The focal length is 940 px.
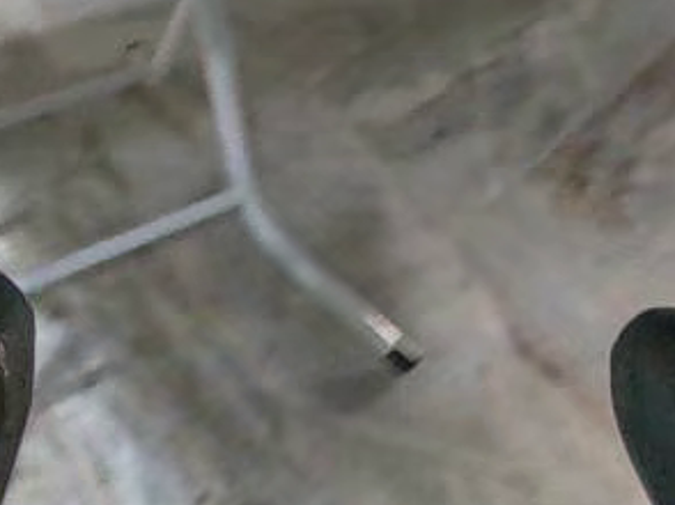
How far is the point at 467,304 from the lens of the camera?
1.031 m

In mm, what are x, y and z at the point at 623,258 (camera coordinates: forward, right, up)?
(1121, 333, -7)

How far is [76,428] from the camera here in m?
0.853

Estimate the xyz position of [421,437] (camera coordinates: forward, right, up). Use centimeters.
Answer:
(90.7, 8.0, -17.8)

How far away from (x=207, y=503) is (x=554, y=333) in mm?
422

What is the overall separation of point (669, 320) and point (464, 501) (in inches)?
31.84

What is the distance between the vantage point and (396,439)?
0.902 metres

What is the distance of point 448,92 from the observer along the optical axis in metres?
1.289

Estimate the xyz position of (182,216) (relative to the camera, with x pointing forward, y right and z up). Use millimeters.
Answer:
(848, -142, 33)

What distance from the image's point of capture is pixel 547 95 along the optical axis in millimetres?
1319

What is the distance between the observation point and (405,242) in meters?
1.080

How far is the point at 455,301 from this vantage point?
3.375ft

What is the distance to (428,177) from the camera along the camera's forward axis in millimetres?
1162

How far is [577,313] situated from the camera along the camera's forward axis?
1047 millimetres
